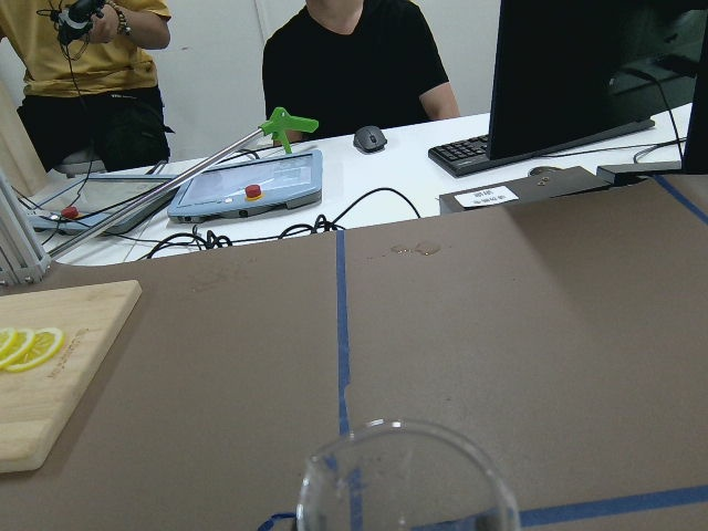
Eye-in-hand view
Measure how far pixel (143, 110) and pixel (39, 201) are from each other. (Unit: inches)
Around 17.9 in
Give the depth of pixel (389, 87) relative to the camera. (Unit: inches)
Around 53.2 in
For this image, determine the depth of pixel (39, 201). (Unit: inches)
Around 46.7 in
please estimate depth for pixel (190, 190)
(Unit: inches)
Around 40.6 in
